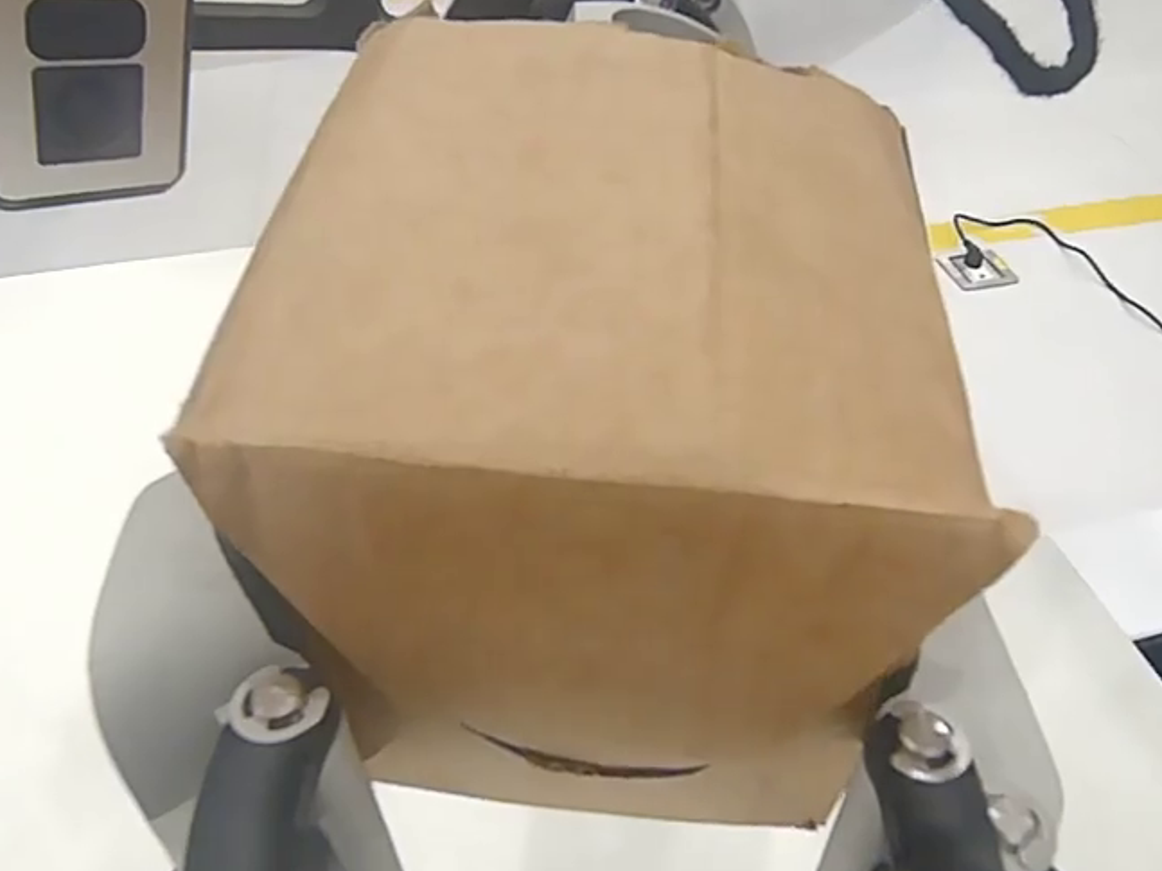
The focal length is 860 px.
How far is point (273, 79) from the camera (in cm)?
239.1
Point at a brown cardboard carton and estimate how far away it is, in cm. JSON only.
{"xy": [581, 404], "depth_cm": 7.8}
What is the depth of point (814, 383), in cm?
8.2
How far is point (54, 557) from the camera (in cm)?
40.8
